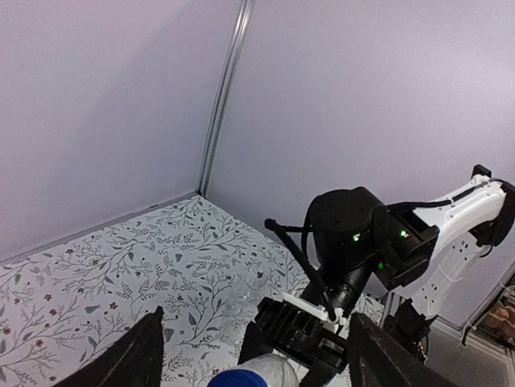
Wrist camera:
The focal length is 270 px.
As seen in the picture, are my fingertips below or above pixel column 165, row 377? above
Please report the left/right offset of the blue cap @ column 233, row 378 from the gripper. 0.011 metres to the left
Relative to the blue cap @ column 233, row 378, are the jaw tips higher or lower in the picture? higher
